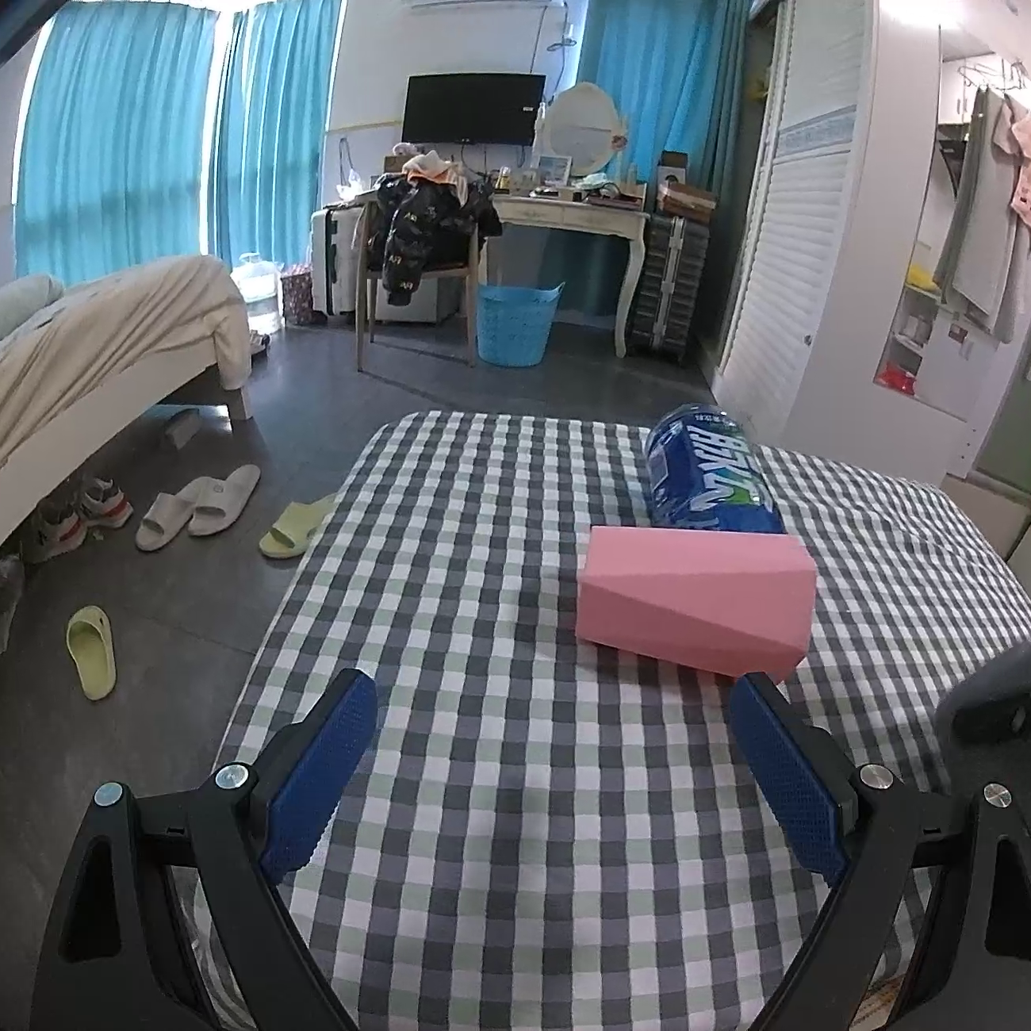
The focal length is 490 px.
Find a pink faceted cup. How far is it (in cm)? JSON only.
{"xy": [698, 599], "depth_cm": 18.2}
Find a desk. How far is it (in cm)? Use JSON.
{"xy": [571, 215], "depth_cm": 176.7}
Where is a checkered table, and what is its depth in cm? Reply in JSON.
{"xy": [492, 754], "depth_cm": 17.2}
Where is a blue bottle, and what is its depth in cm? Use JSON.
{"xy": [710, 477], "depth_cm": 22.5}
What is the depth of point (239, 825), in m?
0.054
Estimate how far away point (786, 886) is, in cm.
13.4
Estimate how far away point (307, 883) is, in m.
0.119
